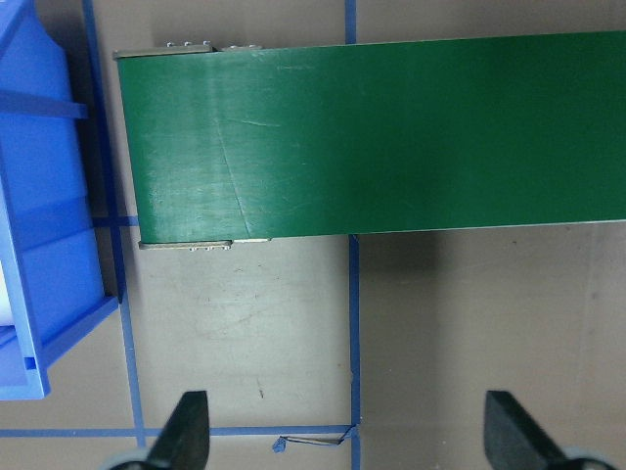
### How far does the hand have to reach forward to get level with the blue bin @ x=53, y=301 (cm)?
21.3 cm

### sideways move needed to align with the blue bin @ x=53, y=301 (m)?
Left by 0.232 m

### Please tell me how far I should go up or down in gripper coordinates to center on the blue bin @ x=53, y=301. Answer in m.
Down by 0.020 m

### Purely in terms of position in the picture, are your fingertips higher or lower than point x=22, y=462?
Higher

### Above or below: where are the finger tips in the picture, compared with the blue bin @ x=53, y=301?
Below

